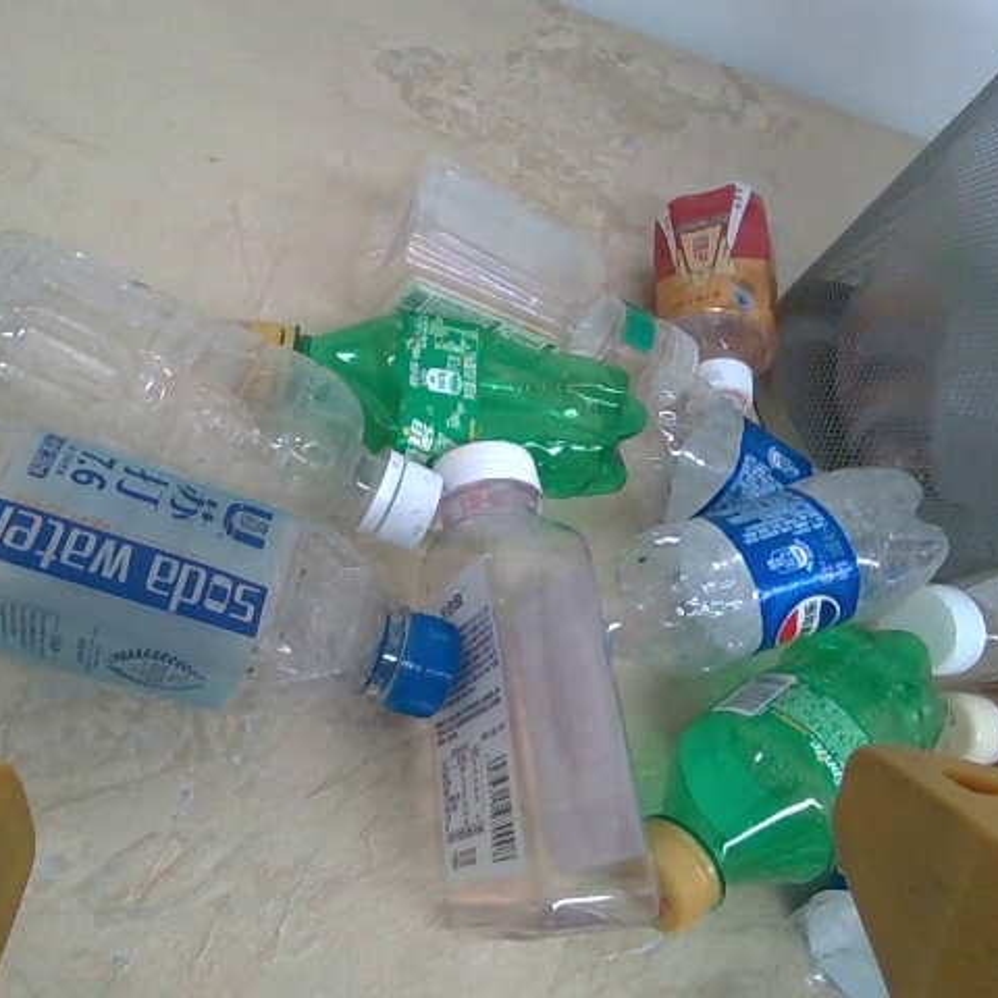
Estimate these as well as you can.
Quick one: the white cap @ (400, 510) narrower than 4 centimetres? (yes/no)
yes
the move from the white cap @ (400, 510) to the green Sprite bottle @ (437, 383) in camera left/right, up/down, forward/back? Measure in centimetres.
1.3 to the right, 4.8 up, 4.1 forward
